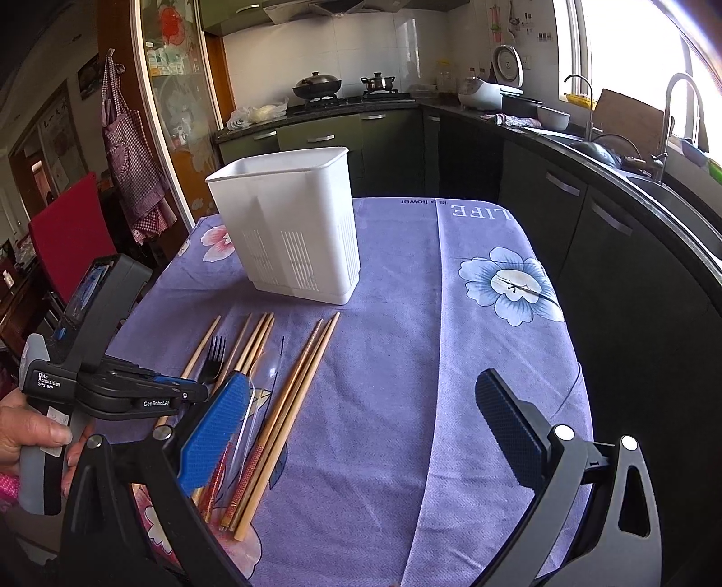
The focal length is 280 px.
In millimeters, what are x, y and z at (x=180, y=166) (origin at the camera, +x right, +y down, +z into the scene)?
(-860, -631, 1026)

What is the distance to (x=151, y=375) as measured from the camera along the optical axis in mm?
193

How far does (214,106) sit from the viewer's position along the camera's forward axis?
4.332ft

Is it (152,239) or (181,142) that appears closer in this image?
(181,142)

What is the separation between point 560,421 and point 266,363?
0.922ft

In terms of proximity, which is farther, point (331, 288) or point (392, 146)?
point (392, 146)

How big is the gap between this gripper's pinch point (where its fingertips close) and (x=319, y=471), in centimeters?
11.2

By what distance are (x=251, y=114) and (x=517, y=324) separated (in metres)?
1.893

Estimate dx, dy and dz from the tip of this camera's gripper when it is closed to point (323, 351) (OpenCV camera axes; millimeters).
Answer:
(-35, 15, 133)

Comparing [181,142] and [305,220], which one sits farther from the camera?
[181,142]

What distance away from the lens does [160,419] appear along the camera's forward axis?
213mm

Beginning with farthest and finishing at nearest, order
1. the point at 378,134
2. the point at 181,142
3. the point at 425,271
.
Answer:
the point at 378,134
the point at 181,142
the point at 425,271

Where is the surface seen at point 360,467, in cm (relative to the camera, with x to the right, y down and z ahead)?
(0.1, 12.7, 18.1)

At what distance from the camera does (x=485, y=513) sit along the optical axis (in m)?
0.139

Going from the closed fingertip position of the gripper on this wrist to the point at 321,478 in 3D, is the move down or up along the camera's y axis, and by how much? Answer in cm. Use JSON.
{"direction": "down", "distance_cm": 9.9}

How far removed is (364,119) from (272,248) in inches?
58.79

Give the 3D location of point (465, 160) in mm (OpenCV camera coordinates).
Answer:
(469, -605, 1049)

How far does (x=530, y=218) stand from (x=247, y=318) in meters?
0.826

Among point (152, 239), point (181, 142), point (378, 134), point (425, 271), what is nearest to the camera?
point (425, 271)

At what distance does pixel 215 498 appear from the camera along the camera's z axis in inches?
6.32

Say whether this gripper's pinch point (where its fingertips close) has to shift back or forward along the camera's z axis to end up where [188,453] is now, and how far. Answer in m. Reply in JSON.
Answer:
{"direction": "back", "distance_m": 0.069}

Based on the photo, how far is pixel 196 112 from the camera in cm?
113.2

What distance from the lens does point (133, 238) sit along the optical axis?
107.9 cm

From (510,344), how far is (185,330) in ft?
1.229

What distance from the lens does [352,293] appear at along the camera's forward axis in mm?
317

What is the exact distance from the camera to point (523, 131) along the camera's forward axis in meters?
0.650

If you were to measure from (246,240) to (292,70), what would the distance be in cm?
205.8
